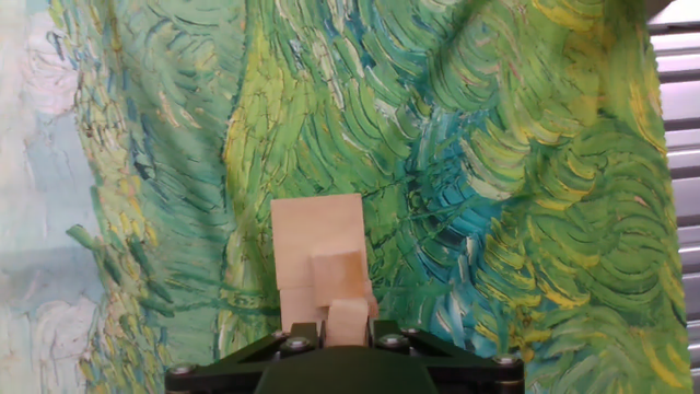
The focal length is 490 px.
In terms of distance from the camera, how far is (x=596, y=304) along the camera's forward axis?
40.2 cm

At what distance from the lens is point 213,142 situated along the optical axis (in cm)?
37.7

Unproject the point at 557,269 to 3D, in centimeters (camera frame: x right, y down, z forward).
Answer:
(16.4, 6.3, 40.0)

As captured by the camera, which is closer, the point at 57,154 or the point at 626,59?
the point at 57,154

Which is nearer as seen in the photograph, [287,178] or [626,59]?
[287,178]

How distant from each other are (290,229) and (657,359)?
324mm

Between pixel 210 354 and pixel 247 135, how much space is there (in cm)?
16.8

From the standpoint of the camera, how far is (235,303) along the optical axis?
0.38 metres

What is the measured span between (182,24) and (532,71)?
277 mm

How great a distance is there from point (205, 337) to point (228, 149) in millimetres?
143

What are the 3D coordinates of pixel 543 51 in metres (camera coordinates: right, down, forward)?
(0.154, -0.114, 0.403)

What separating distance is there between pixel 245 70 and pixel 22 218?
19.6 centimetres

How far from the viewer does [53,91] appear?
14.44 inches

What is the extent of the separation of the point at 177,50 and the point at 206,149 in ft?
0.25

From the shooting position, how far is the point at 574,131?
0.40m

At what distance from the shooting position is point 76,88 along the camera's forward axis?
1.210 ft

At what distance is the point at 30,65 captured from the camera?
1.199 feet

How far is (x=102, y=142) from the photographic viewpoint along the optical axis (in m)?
0.37

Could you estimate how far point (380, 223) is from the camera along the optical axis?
0.39 meters

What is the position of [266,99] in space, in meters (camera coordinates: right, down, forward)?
(-0.068, -0.072, 0.384)
